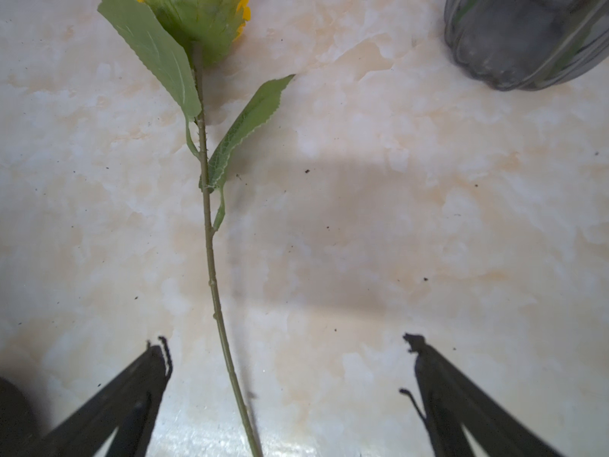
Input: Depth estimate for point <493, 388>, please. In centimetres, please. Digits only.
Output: 16.2
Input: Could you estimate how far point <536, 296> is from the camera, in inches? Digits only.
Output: 6.7
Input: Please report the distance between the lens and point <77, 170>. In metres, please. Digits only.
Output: 0.185
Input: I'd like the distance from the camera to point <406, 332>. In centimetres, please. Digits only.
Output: 16.7
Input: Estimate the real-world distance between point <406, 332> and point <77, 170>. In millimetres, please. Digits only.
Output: 261
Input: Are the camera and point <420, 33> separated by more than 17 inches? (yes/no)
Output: No.
